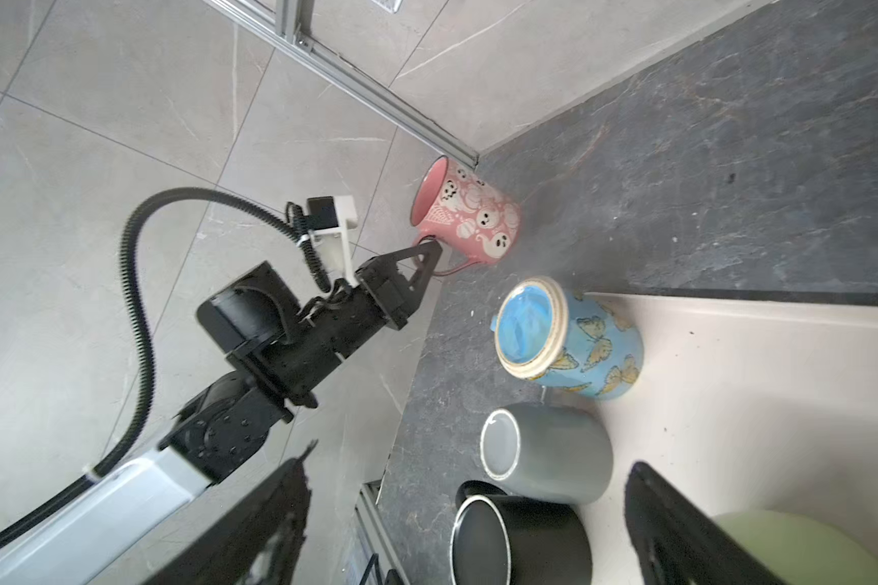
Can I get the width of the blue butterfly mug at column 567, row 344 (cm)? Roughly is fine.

I'd say 8 cm.

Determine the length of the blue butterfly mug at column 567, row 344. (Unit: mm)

That's around 136 mm.

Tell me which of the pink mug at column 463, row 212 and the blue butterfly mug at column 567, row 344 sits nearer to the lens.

The blue butterfly mug is nearer the lens.

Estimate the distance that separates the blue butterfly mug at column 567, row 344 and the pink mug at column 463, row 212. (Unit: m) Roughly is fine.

My estimate is 0.19 m.

